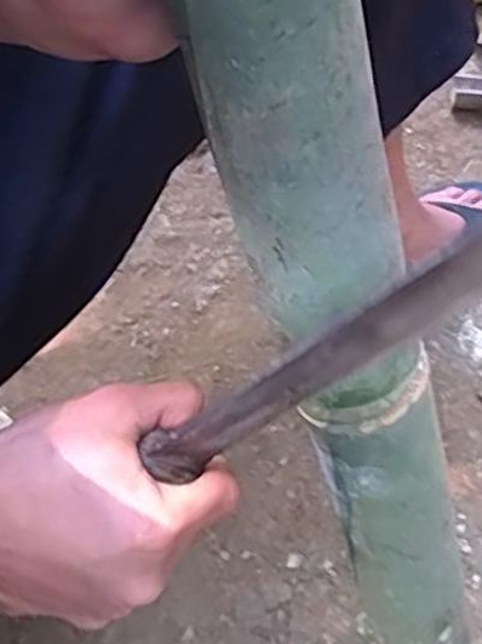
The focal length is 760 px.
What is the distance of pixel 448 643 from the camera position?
47.6 cm

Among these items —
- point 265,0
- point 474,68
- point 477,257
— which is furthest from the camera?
point 474,68

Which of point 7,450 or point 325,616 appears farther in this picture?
point 325,616

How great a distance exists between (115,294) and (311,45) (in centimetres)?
58.3

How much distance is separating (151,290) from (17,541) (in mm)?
482

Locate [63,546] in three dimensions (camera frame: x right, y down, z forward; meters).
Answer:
(-0.068, 0.085, 0.318)

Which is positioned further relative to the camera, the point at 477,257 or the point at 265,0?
the point at 477,257

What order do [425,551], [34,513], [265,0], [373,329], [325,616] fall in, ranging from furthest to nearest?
[325,616] → [425,551] → [34,513] → [373,329] → [265,0]

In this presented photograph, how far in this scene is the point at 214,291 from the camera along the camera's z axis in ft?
2.534

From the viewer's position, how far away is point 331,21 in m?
0.230

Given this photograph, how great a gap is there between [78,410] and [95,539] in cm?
5.3

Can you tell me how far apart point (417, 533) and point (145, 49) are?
26.8 cm

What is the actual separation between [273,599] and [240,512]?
74 mm

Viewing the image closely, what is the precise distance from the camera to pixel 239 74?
0.777 feet

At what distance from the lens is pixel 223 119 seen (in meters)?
0.252

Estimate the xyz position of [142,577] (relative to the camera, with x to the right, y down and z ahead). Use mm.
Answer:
(-38, 99, 321)

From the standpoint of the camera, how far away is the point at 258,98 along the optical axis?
24.1cm

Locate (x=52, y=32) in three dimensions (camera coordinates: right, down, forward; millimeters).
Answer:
(-68, -105, 273)

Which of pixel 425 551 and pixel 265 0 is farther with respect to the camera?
pixel 425 551

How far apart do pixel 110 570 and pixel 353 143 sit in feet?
0.623

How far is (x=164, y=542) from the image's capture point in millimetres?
317

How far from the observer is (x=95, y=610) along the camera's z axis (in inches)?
13.31

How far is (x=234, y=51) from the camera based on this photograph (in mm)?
232
